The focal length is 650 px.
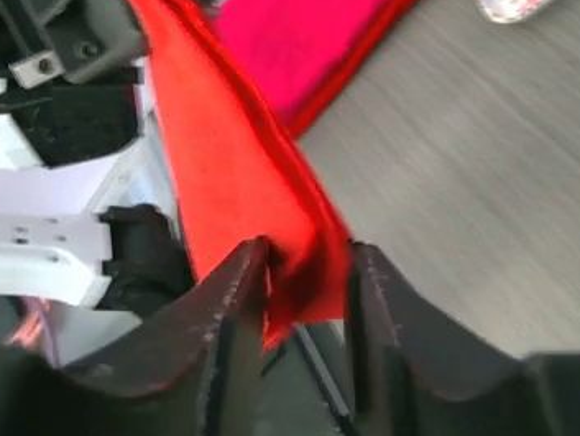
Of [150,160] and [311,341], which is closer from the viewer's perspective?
[311,341]

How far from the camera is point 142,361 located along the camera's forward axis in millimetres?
79

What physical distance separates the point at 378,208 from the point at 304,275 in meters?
0.38

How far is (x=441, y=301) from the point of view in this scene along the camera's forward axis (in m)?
0.47

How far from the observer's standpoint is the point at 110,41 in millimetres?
211

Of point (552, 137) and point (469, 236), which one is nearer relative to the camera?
point (552, 137)

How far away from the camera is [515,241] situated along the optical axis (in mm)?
434

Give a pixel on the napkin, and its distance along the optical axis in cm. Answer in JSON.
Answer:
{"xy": [209, 114], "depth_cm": 16.8}

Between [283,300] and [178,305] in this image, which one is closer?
[178,305]

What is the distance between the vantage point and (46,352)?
2.820ft

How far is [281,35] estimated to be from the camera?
636 mm

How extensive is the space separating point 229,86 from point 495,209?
0.33m

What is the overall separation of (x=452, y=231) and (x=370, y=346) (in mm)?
388

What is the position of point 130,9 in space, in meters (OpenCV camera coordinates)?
(-0.042, -0.055, 0.169)

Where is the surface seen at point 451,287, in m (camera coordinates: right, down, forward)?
(0.116, 0.049, 0.464)

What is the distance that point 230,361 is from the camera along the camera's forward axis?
0.10 m

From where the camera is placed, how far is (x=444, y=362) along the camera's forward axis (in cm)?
7.8
